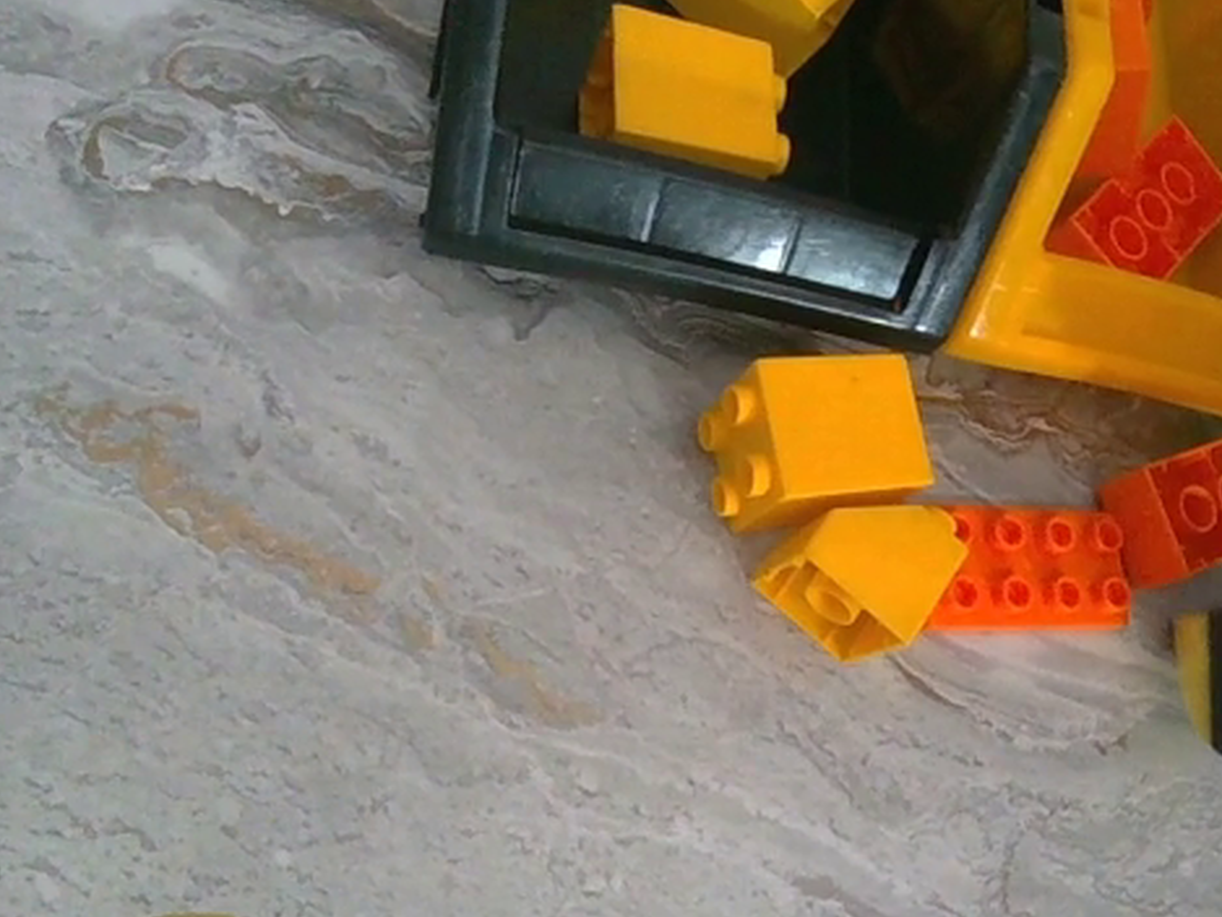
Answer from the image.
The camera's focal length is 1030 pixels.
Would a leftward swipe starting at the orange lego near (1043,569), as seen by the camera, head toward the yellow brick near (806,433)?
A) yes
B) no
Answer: A
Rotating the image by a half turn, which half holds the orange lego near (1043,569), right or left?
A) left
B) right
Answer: A
